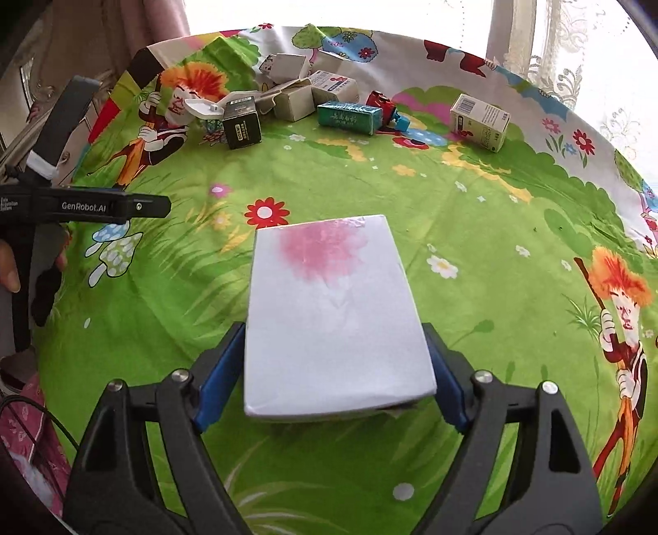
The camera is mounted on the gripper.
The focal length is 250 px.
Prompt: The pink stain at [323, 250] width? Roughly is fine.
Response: 36 millimeters

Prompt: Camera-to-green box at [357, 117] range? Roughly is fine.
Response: 247 millimeters

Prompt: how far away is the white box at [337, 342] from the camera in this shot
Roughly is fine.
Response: 87 millimeters

